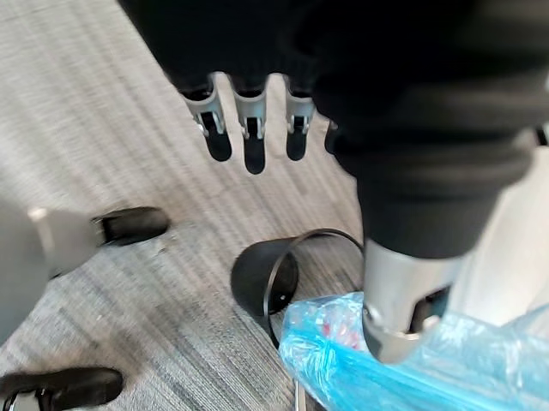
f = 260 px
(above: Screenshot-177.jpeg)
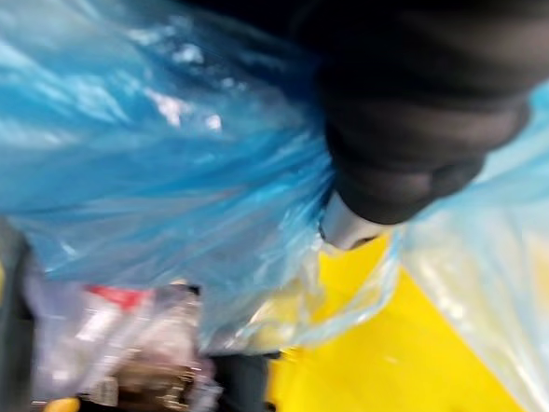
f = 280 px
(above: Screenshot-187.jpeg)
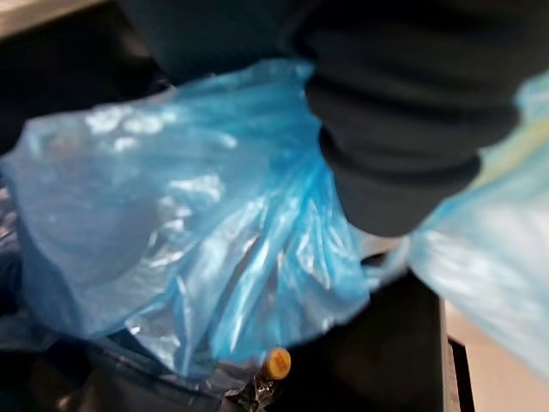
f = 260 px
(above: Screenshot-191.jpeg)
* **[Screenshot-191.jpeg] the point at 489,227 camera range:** 13.9cm
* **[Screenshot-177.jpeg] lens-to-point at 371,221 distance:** 6.0cm
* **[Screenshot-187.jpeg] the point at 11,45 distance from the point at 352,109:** 8.6cm
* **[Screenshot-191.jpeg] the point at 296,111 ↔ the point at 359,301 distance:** 8.5cm
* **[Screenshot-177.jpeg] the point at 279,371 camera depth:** 62.7cm
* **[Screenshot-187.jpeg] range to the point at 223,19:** 7.5cm
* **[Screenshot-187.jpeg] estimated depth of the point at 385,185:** 8.3cm
